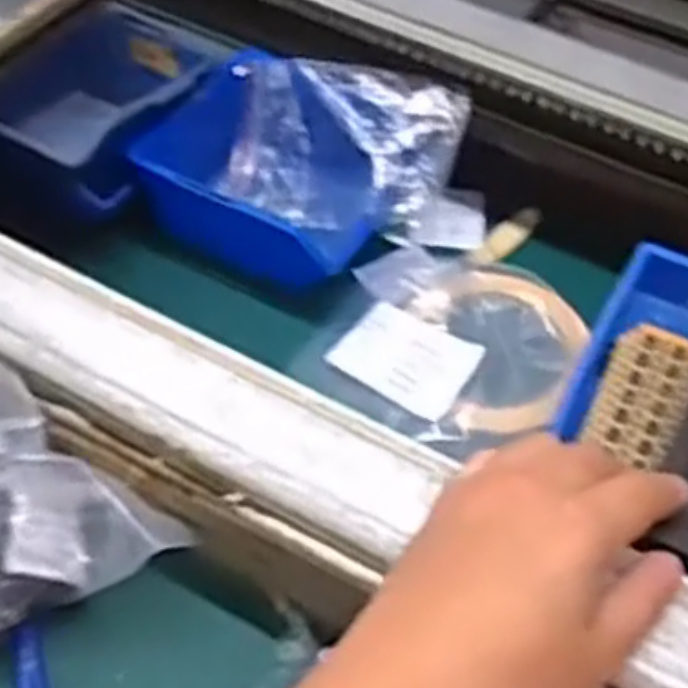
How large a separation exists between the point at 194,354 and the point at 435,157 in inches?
8.94

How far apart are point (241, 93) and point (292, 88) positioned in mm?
34

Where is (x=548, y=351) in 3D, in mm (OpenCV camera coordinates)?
(107, 3, 574)

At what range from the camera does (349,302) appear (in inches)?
24.70

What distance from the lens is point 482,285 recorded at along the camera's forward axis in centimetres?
61.2

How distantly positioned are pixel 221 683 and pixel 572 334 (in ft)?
0.85

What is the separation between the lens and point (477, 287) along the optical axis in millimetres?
612

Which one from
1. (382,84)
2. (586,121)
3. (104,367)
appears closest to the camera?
(104,367)

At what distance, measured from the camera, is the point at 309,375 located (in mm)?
582

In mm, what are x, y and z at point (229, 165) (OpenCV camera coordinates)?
(-70, -110, 673)

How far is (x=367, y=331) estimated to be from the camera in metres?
0.60

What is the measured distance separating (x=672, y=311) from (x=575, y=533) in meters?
0.31

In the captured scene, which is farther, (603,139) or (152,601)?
(603,139)

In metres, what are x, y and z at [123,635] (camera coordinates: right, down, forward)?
(-0.084, 0.111, 0.448)

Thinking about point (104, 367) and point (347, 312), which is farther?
point (347, 312)

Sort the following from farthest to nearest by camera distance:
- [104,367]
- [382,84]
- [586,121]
[382,84], [586,121], [104,367]

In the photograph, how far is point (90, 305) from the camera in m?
0.46

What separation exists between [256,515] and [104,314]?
0.11 metres

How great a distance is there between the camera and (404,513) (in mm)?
399

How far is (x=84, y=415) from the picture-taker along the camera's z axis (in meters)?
0.44

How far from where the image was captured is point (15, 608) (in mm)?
431

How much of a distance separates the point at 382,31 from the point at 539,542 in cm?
36.7
